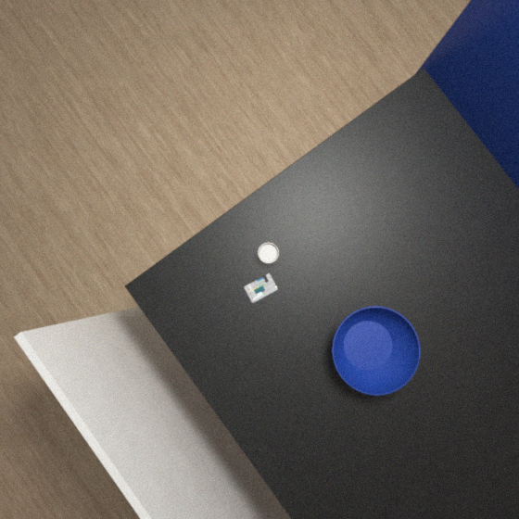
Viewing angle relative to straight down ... 3°
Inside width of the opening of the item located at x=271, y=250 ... 5.8 centimeters
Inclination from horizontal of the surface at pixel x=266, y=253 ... 1°
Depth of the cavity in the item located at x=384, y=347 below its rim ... 8.1 centimeters
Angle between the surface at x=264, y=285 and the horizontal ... 0°
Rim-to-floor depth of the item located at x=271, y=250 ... 1.6 centimeters
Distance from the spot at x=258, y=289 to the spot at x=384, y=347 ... 40.5 centimeters
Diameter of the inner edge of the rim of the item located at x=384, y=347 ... 23.3 centimeters
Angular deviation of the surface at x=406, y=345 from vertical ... 32°
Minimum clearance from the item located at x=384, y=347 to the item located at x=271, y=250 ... 25.6 centimeters
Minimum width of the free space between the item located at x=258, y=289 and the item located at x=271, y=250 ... 3.3 centimeters
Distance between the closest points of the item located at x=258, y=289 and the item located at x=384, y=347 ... 20.5 centimeters
